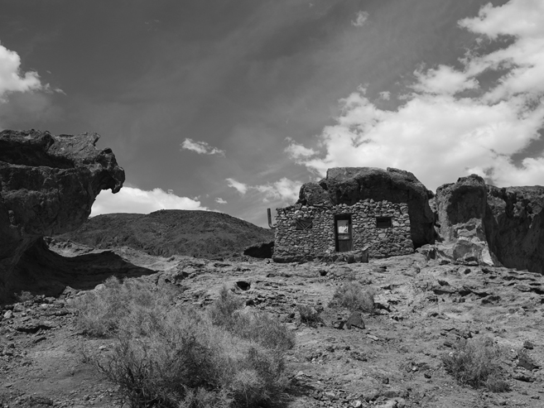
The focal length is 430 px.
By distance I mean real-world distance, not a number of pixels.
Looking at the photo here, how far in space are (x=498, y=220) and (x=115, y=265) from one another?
1799cm

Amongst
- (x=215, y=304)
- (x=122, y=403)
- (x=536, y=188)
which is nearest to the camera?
(x=122, y=403)

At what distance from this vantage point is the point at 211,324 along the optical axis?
21.0 ft

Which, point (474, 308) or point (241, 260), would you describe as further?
point (241, 260)

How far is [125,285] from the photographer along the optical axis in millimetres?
12661

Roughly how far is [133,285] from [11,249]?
438 centimetres

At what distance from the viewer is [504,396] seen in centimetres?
577

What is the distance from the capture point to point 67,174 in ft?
47.8

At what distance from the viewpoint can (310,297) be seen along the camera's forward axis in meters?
10.7

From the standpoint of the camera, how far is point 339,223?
1657cm

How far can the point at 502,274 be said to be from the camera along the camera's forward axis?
1088cm

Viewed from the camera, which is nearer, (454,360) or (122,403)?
(122,403)

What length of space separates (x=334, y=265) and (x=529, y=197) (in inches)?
605

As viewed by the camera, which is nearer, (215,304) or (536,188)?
(215,304)

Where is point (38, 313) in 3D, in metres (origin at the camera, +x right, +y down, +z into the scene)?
(-5.75, 2.69, 10.35)

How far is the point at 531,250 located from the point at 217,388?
81.3 ft

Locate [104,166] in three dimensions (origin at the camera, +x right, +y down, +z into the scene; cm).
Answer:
(-629, -140, 1586)

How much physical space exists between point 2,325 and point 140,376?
6456 mm

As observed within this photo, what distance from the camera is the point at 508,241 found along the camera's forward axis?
75.3 feet

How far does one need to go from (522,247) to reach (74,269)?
74.2 ft

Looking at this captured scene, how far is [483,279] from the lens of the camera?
10.6m

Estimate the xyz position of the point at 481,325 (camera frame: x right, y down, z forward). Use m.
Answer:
(4.13, 2.40, 8.53)

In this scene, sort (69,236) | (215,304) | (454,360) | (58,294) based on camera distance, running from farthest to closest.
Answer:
(69,236) > (58,294) > (215,304) > (454,360)
